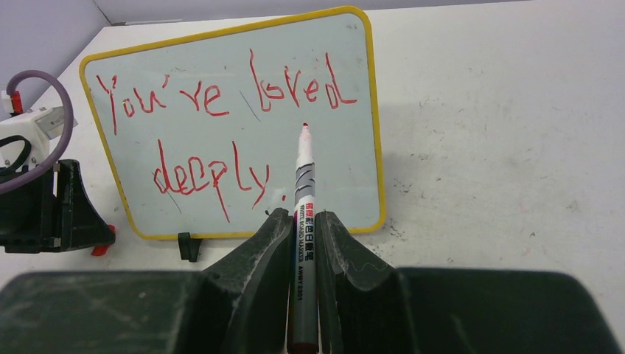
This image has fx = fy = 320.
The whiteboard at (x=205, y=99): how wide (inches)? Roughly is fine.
Probably around 8 in.
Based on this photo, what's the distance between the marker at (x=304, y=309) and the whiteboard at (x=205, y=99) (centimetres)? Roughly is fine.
Just about 26 cm.
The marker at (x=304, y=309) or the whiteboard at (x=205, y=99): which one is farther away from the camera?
The whiteboard is the farther one.
